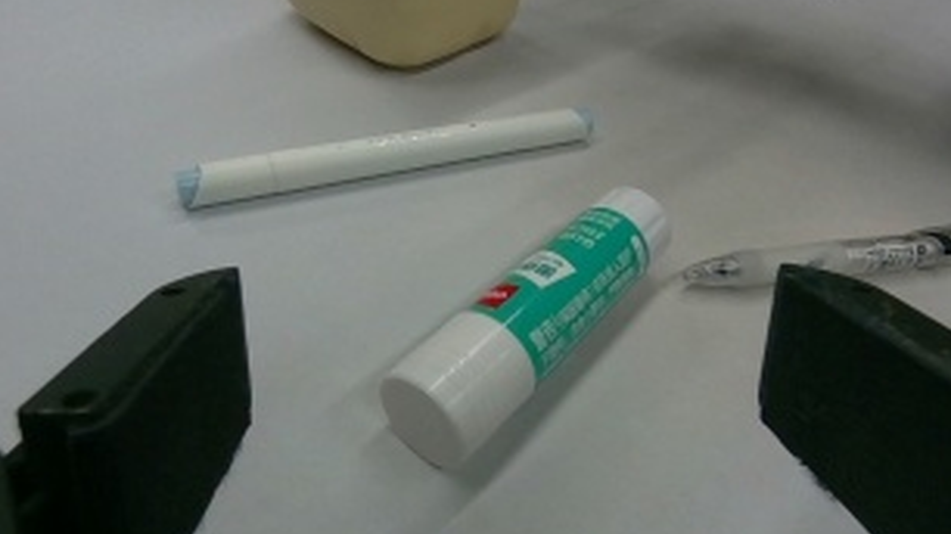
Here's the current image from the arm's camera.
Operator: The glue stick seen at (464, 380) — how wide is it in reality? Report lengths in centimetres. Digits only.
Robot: 2.3
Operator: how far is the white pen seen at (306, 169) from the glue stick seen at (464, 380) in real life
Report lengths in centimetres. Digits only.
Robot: 9.9
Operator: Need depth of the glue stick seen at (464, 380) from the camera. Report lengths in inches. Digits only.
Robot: 5.7
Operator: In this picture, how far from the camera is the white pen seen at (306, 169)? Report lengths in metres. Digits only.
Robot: 0.213
